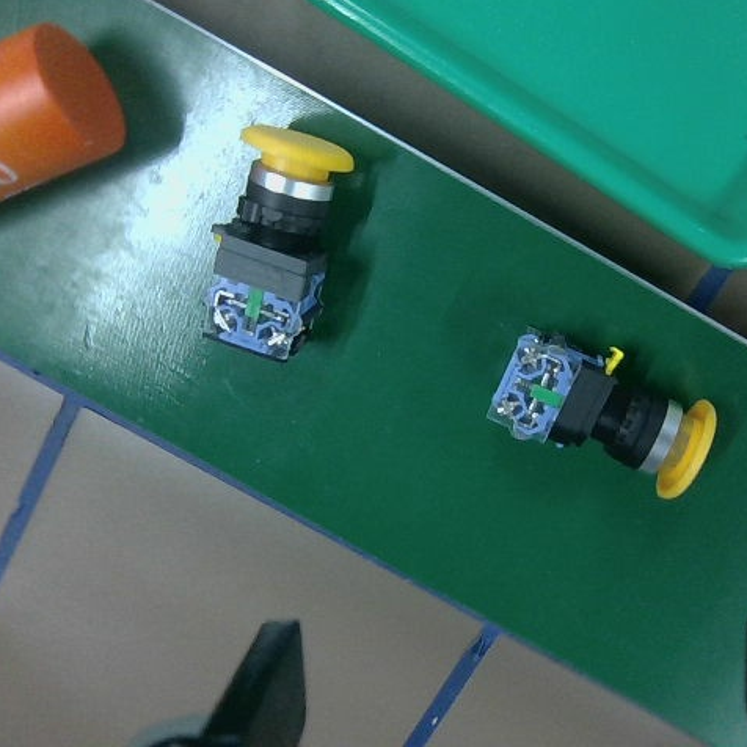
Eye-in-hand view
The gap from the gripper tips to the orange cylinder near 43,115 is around 22.6 cm.
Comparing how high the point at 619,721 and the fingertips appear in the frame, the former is lower.
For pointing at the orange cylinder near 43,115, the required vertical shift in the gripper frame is up.
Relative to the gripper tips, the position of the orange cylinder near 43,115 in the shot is higher.
